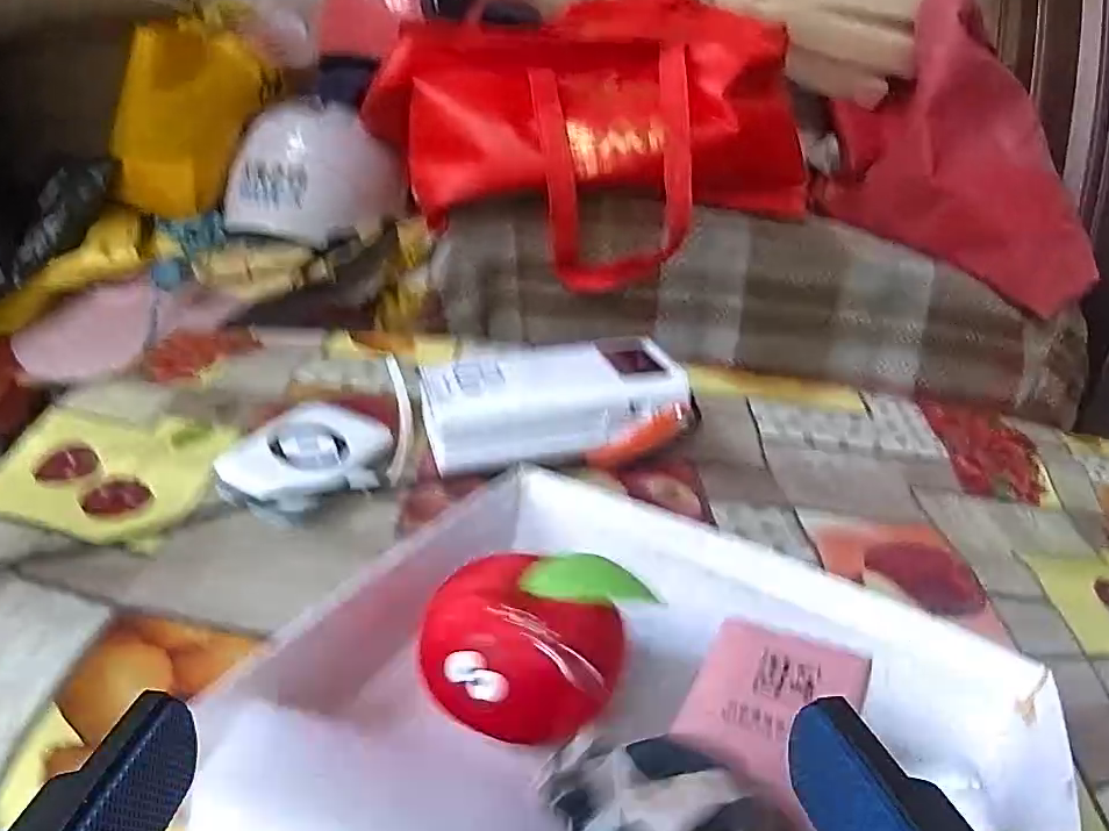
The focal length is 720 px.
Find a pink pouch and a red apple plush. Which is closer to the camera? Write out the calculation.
Pink pouch: at (770, 690), depth ~ 18.0 cm
Red apple plush: at (520, 650), depth ~ 20.3 cm
Comparison: 18.0 < 20.3
Answer: pink pouch
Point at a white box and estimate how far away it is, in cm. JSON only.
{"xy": [549, 406], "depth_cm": 38.1}
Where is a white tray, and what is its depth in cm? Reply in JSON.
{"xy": [1014, 690], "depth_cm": 22.0}
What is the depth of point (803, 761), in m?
0.10
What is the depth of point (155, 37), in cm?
54.9
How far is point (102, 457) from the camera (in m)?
0.35
